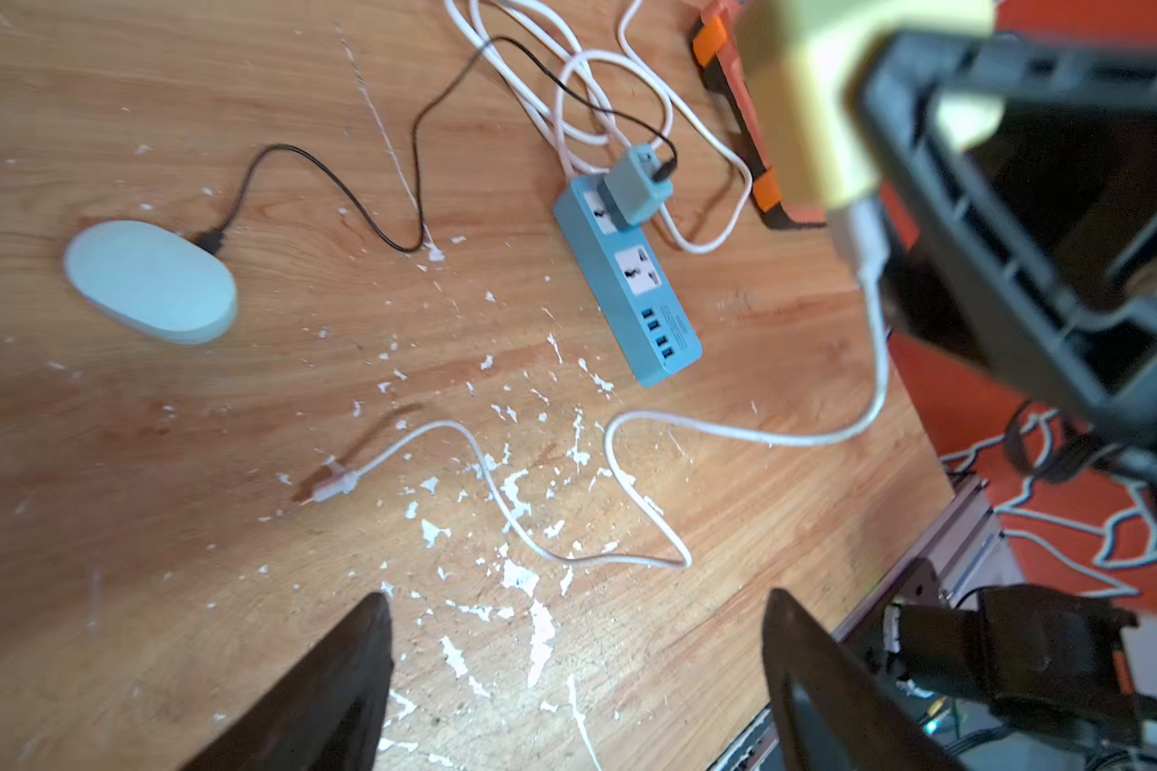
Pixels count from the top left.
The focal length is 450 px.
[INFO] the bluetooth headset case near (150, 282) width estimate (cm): 4.3
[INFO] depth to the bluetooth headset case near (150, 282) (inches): 7.7
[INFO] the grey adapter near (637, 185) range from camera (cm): 31.2
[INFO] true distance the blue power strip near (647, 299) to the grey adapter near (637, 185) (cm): 7.7
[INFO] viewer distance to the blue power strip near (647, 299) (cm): 33.7
